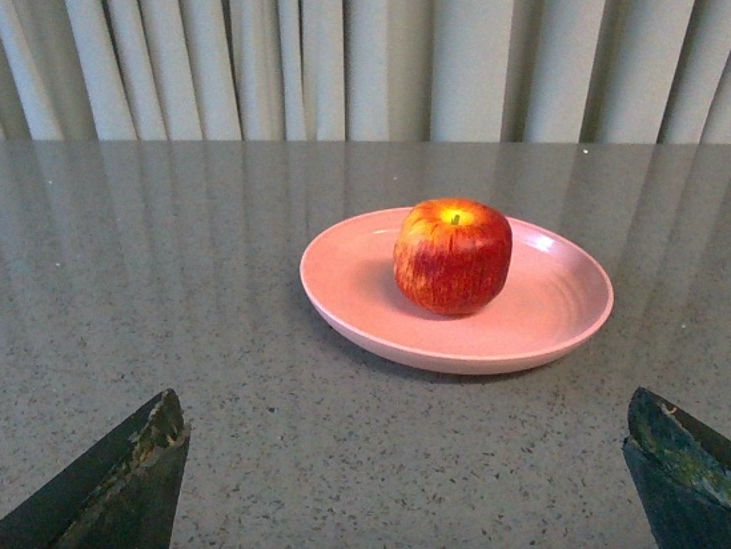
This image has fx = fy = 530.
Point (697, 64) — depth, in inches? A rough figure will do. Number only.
27

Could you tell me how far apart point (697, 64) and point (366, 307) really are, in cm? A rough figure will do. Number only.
61

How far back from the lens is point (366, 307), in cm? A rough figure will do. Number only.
34

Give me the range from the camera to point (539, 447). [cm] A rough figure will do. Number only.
25

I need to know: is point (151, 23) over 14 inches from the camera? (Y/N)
Y

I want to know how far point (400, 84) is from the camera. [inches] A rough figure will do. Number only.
28

